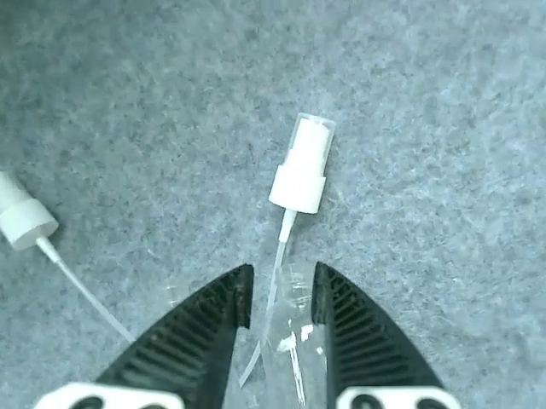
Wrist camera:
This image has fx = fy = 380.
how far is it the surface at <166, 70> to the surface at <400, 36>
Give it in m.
0.11 m
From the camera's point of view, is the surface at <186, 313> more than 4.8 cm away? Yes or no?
Yes
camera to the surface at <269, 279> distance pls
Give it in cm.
19 cm
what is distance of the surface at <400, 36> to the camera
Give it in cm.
17 cm
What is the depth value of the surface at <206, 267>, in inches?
8 in
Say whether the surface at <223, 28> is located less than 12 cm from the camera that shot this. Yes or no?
No
